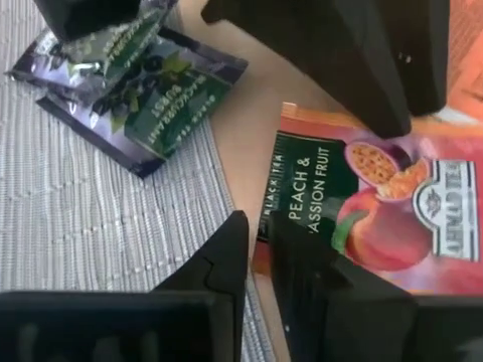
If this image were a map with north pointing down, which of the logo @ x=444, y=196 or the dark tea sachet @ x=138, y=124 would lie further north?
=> The logo
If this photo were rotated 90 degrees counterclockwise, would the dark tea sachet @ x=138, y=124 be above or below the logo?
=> Below
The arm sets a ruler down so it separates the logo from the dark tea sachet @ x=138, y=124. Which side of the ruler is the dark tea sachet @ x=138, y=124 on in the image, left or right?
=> Left
